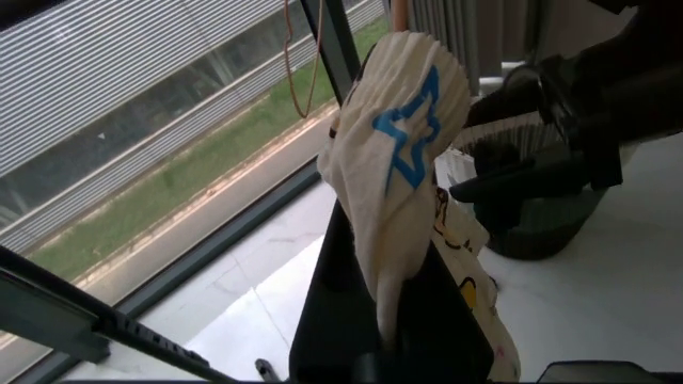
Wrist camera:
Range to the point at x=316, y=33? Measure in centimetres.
Close to 138 centimetres.
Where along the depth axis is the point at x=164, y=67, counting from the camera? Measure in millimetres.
I'd estimate 1133 millimetres.
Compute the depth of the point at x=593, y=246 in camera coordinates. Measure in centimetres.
Estimated at 114 centimetres.
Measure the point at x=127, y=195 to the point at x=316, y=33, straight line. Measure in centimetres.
Close to 94 centimetres.
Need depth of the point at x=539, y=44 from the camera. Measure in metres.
Maybe 1.72 metres.
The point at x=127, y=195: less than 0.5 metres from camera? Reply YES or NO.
NO
